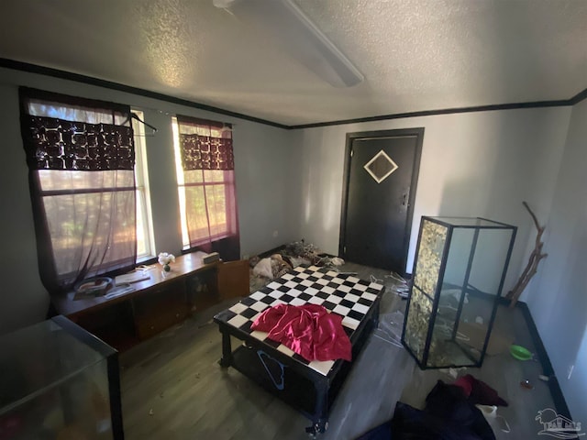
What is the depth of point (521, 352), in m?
1.899
